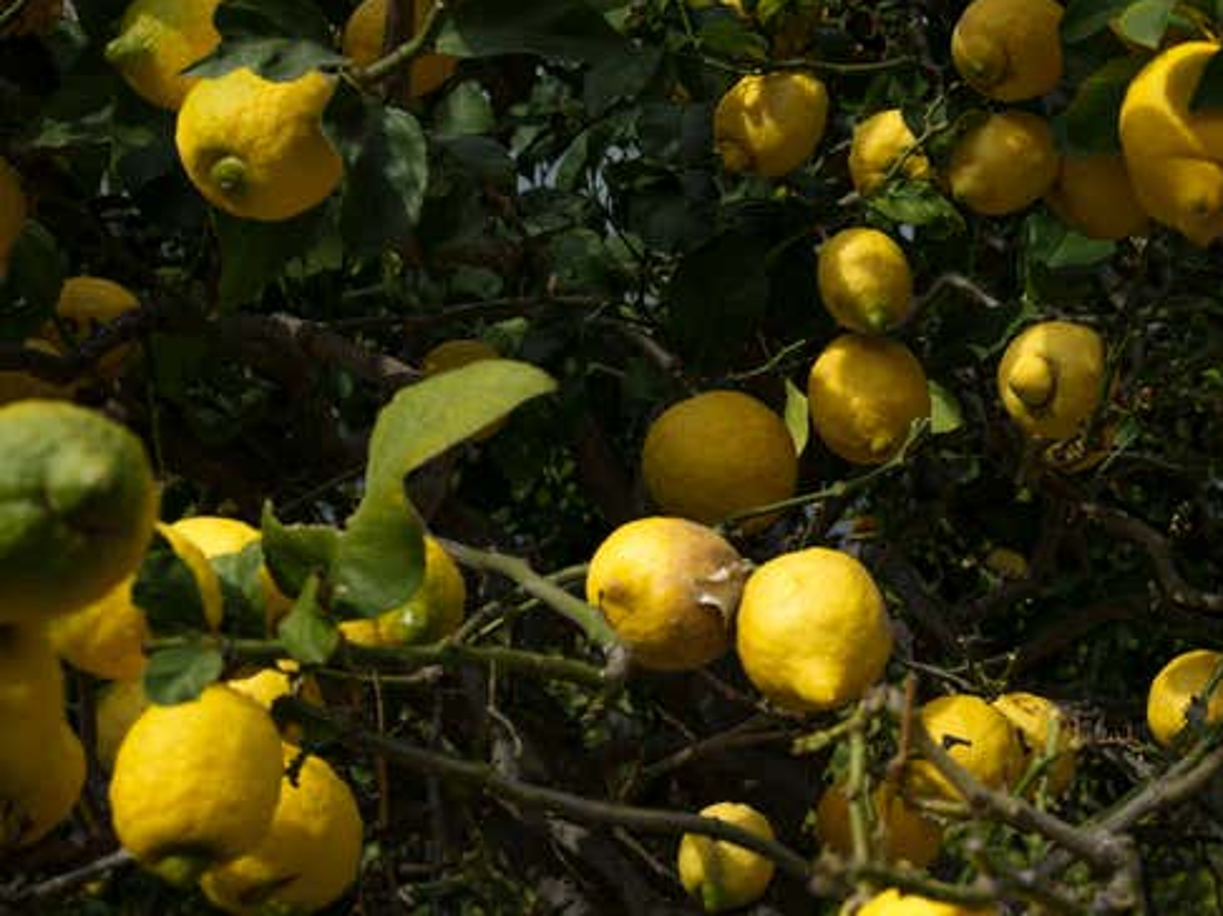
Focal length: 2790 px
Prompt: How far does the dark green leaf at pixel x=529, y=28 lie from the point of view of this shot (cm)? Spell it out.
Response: one hundred thirty-six centimetres

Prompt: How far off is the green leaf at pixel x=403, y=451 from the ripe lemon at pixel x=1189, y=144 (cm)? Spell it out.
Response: forty-three centimetres

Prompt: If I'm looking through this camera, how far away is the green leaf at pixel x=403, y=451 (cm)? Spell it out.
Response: one hundred eight centimetres

